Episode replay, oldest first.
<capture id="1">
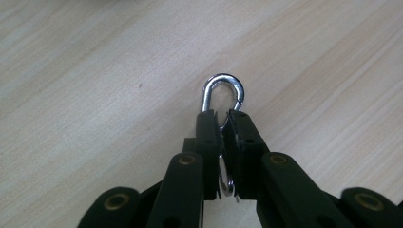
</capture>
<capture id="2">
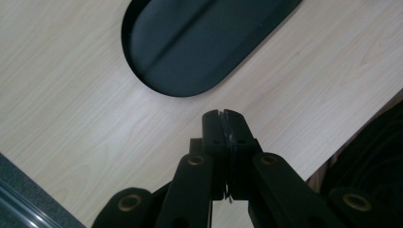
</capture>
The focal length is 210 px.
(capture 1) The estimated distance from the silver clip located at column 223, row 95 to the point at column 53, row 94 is 92 mm.
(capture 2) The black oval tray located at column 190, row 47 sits 291 mm from the camera.
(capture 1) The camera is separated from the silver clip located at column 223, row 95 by 120 mm.
